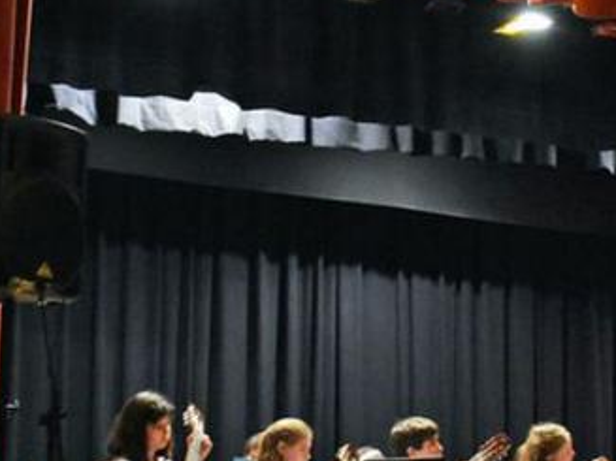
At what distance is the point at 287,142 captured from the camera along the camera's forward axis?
13060mm

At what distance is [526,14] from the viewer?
426 inches

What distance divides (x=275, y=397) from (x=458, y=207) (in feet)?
7.85

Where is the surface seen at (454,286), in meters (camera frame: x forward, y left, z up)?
(15.25, -1.42, -0.54)

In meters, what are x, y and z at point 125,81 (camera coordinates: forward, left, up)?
(10.34, 1.16, 0.95)

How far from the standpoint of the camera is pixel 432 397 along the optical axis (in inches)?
588

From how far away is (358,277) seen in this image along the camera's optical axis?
14764 millimetres

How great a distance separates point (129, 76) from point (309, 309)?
4.68 m

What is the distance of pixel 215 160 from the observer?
43.9 ft

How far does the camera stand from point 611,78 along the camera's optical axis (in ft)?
37.7

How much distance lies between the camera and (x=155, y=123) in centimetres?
1182

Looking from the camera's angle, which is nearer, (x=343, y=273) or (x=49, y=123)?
(x=49, y=123)

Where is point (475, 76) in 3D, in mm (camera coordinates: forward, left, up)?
(11138, -1180, 1087)

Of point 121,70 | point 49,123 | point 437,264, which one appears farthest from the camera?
point 437,264

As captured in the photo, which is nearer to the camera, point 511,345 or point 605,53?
point 605,53

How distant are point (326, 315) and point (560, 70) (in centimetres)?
405

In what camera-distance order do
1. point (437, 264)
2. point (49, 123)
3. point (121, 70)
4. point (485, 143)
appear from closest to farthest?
point (49, 123) → point (121, 70) → point (485, 143) → point (437, 264)

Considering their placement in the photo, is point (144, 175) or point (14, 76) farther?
point (144, 175)

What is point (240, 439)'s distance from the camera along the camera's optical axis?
13929mm

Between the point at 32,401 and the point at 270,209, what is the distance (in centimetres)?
288

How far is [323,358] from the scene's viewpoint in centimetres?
1445

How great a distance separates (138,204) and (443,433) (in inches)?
142

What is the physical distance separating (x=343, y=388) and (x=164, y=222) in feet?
7.30
